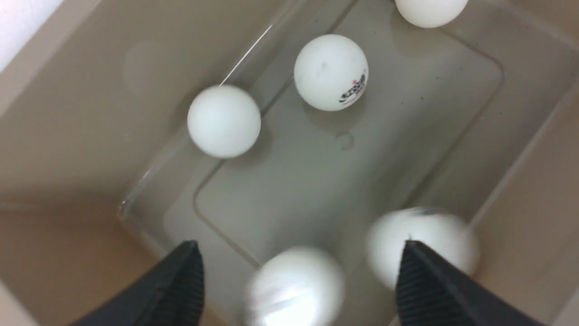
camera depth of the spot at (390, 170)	22.6cm
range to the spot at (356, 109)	23.6cm
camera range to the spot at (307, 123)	24.0cm
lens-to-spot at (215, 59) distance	25.2cm
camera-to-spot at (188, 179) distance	24.5cm
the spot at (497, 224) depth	19.3cm
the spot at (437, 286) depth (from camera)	9.1cm
